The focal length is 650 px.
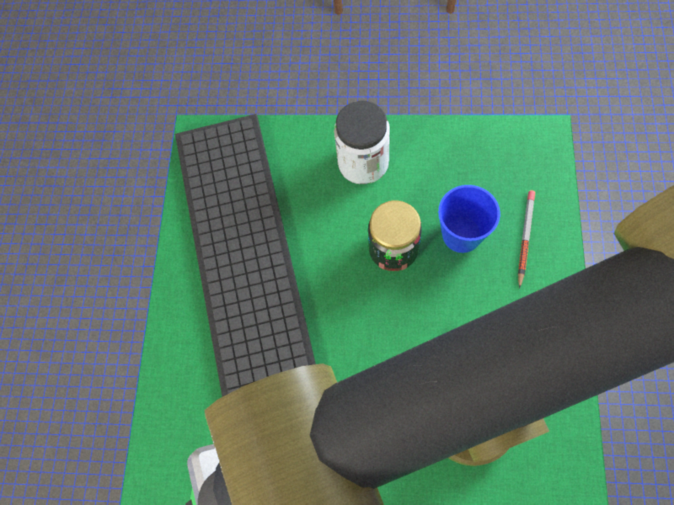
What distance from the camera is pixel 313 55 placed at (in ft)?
7.113

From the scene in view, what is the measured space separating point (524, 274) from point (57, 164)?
1694mm

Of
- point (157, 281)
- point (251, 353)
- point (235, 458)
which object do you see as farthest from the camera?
point (157, 281)

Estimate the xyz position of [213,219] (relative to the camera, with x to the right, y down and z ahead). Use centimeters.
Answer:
(-18.0, -4.9, 94.2)

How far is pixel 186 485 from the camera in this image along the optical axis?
2.722ft

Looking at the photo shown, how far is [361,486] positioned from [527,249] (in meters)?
0.619

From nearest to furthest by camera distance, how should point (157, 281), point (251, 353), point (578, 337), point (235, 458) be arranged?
point (578, 337) < point (235, 458) < point (251, 353) < point (157, 281)

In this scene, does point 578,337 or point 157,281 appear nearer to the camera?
point 578,337

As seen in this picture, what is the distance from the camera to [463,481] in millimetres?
810

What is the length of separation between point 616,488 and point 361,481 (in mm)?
1548

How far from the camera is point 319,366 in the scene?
0.384 metres

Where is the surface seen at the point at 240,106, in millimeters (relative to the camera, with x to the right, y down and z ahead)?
(-316, -479, 2117)

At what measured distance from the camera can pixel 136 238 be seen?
6.485 ft

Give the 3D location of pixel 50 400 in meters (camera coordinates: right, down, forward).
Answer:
(-0.806, 0.417, 1.820)

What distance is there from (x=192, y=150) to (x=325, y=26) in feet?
4.543

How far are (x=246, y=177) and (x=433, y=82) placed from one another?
1.306 meters

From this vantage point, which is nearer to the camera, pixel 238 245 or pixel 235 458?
pixel 235 458

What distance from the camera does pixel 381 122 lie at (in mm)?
863

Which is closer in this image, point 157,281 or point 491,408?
point 491,408

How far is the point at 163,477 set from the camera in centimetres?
83.5

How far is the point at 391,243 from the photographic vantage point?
2.702ft

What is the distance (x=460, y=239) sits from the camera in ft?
2.759

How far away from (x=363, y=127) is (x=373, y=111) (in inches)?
1.10
